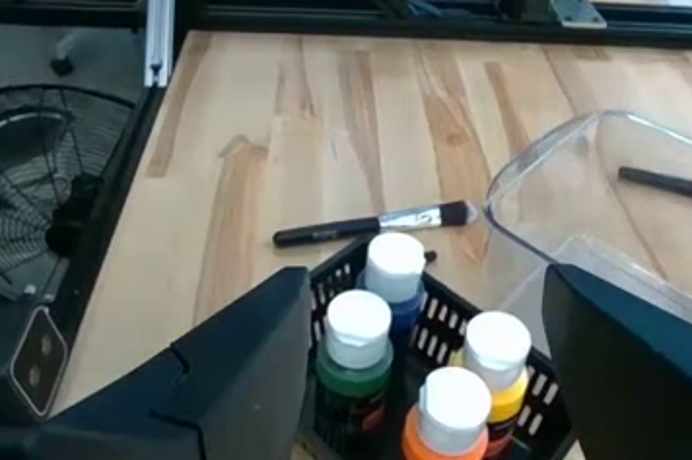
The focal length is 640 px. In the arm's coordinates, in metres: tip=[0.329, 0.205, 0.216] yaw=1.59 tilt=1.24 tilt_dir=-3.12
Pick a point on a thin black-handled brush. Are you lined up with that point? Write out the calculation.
Thin black-handled brush: pixel (451, 214)
Going straight down, the gripper lands: below the picture
Offset right in the picture ≈ 0.038 m
Offset up in the picture ≈ 0.272 m
Picture right, in the arm's axes = (cos(yaw), sin(yaw)) = (cos(1.59), sin(1.59)) = (-0.019, 1.000)
Picture up, in the arm's axes = (-sin(yaw), cos(yaw)) = (-1.000, -0.019)
Move = offset right × picture right + offset up × picture up = 0.038 × (-0.019, 1.000) + 0.272 × (-1.000, -0.019) = (-0.273, 0.033) m
Goal = tip + move = (0.329, 0.205) + (-0.273, 0.033) = (0.056, 0.238) m
Length of the move = √((-0.273)² + 0.033²) = 0.275 m
Lined up (within 0.02 m)? 0.275 ≥ 0.02, so no
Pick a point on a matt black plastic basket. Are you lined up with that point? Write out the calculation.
Matt black plastic basket: pixel (448, 323)
Going straight down, the gripper lands: below the picture
Offset right in the picture ≈ 0.024 m
Offset up in the picture ≈ 0.150 m
Picture right, in the arm's axes = (cos(yaw), sin(yaw)) = (cos(1.59), sin(1.59)) = (-0.019, 1.000)
Picture up, in the arm's axes = (-sin(yaw), cos(yaw)) = (-1.000, -0.019)
Move = offset right × picture right + offset up × picture up = 0.024 × (-0.019, 1.000) + 0.150 × (-1.000, -0.019) = (-0.150, 0.021) m
Goal = tip + move = (0.329, 0.205) + (-0.150, 0.021) = (0.179, 0.226) m
Length of the move = √((-0.150)² + 0.021²) = 0.151 m
Lined up (within 0.02 m)? 0.151 ≥ 0.02, so no
